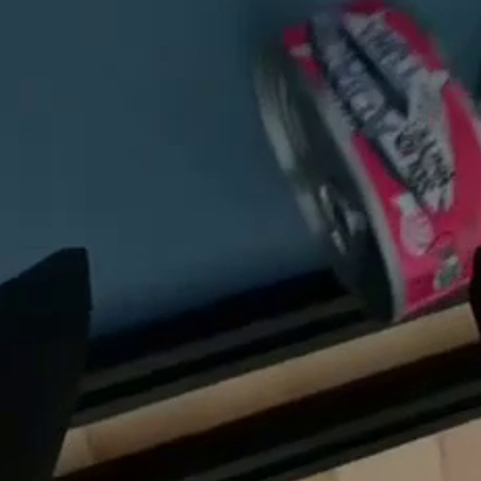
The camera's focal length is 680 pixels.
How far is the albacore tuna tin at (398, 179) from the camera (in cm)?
16.3
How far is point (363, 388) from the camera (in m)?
0.260
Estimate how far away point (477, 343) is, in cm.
26.9
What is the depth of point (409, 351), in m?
0.263
